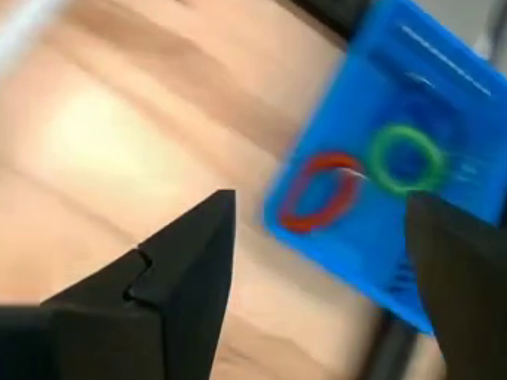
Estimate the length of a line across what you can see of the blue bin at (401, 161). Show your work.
Actual span ≈ 14.9 cm
Opposite edges: (335, 275), (473, 52)
Apparent span = √((473 − 335)² + (275 − 52)²) = 262 px
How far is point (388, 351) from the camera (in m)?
0.275
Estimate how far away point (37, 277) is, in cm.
22.9
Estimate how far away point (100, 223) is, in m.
0.245
